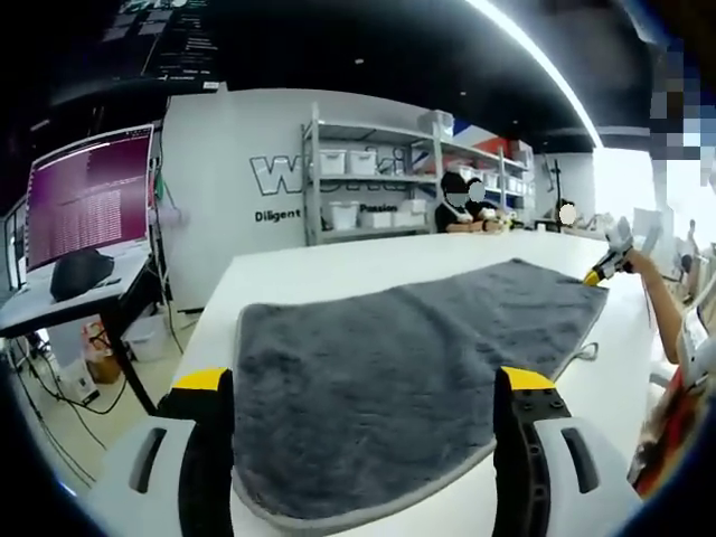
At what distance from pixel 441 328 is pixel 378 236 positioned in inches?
106.05

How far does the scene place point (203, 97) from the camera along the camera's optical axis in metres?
1.67

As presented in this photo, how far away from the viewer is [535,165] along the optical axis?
4.04 meters

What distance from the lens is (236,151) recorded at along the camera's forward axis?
2.11m

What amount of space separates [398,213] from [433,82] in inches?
76.30

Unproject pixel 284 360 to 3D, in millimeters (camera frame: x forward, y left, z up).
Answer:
(227, 81, -98)

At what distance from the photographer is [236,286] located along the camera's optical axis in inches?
20.72

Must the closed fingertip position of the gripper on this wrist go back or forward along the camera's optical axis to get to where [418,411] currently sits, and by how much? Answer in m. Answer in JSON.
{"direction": "forward", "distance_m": 0.035}

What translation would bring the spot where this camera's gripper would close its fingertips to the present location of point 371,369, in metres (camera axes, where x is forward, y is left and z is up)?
(0.093, -0.012, -0.049)

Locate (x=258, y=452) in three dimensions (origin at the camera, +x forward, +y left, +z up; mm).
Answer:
(117, 73, -130)

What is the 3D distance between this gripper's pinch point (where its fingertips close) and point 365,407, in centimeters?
7.6

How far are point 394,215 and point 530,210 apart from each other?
3.35 meters

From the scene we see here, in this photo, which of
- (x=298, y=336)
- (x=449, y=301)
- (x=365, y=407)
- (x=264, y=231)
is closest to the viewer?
(x=365, y=407)

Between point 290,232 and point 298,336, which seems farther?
point 290,232

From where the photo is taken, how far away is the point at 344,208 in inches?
92.91

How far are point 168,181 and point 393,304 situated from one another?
2.63 metres

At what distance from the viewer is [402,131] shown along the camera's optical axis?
2306 millimetres

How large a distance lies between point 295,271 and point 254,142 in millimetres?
2326

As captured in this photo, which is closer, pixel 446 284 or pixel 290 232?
pixel 446 284

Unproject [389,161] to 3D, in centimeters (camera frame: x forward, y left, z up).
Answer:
(296.6, -37.5, 143.2)

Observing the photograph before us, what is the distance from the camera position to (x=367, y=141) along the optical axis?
273.8cm

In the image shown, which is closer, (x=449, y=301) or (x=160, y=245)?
(x=449, y=301)

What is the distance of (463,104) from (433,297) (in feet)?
12.66

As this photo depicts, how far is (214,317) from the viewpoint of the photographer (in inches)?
13.88

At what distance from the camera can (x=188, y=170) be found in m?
1.83

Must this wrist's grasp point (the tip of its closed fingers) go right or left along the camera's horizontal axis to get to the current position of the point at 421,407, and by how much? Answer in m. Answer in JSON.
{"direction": "right", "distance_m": 0.050}

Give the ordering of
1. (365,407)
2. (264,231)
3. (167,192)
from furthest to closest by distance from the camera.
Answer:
(264,231), (167,192), (365,407)
